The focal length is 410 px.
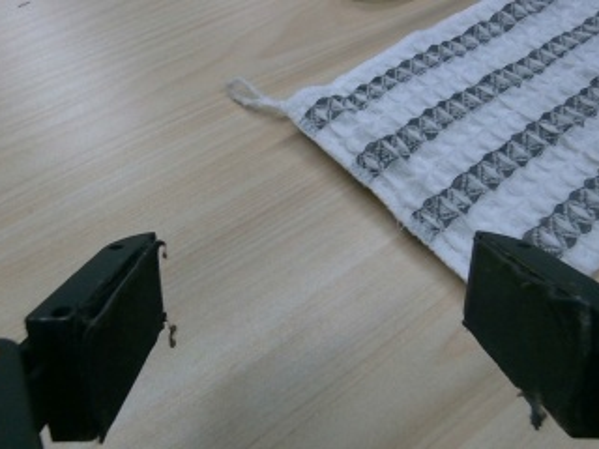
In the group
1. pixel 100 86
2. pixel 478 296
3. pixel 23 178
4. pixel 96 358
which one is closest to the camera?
pixel 96 358

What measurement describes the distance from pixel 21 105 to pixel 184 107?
0.09m

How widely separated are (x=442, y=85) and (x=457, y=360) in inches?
5.37

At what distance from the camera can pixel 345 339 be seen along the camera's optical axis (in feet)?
0.45

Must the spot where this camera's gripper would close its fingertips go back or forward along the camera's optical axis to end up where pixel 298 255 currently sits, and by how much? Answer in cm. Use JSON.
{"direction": "forward", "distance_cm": 4.1}

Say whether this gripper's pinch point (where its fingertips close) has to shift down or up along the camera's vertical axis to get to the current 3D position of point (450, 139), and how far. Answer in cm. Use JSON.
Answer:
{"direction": "up", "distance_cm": 4.6}

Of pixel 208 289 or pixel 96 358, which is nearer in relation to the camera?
pixel 96 358

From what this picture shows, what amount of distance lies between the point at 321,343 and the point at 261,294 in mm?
27

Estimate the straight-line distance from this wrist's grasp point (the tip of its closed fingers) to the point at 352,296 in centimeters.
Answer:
3.9

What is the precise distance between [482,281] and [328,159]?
102 mm

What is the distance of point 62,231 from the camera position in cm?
16.1

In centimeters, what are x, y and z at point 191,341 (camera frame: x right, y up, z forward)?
(-3.7, -4.0, 13.7)

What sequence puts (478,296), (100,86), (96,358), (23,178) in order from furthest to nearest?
(100,86) > (23,178) > (478,296) > (96,358)

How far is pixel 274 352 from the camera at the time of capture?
13.5cm

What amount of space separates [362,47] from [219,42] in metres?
0.08

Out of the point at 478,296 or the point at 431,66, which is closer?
the point at 478,296

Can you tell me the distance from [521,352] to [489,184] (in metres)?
0.11

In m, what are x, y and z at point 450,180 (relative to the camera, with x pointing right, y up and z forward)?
(0.063, 0.019, 0.174)

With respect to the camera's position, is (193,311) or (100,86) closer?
(193,311)

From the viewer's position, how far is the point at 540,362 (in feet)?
0.25

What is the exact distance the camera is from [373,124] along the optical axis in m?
0.19

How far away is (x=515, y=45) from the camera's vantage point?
22.2 centimetres

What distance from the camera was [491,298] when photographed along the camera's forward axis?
89 mm

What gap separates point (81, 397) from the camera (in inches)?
2.56

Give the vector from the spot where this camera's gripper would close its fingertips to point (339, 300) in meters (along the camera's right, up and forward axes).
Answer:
(0.009, -0.019, 0.031)

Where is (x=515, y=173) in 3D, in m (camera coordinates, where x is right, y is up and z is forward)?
(0.091, 0.022, 0.175)

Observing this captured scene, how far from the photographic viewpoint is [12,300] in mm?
145
